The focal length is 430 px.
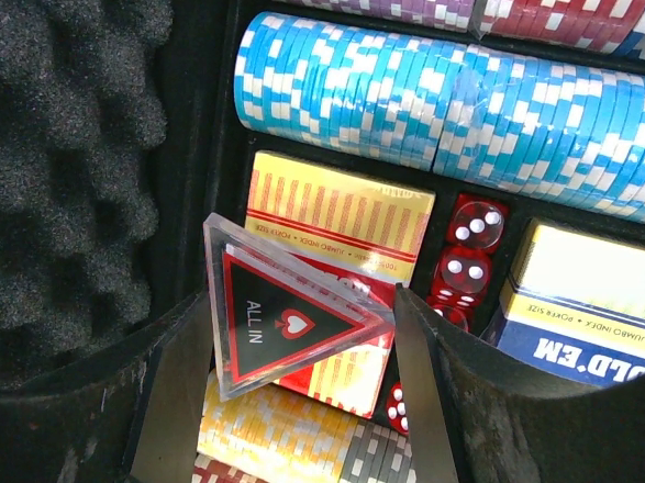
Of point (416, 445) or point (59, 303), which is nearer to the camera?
point (416, 445)

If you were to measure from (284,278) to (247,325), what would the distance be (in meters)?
0.022

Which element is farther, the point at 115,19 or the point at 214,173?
the point at 214,173

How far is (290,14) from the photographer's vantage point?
147 millimetres

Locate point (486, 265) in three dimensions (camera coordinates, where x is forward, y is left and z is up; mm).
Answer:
(148, -56, -8)

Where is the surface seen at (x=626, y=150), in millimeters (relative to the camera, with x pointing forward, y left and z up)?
(110, -78, 23)

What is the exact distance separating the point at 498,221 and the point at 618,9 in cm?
6.5

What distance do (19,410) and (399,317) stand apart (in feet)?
0.346

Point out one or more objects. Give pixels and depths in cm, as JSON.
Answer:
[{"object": "marker", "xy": [282, 327], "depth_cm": 13.9}, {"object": "blue deck", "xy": [590, 291], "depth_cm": 13.3}, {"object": "red-and-yellow deck", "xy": [337, 209], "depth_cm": 15.2}]

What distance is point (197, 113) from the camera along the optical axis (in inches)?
5.87

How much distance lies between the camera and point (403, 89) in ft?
0.403

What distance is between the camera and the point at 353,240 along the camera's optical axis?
153 millimetres

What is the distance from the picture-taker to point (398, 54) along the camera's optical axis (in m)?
0.124

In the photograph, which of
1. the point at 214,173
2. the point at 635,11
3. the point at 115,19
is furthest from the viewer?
the point at 214,173

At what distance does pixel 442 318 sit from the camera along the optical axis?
0.114 metres

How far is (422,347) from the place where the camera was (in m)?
0.107

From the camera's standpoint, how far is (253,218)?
0.162m

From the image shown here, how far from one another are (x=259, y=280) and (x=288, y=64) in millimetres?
66
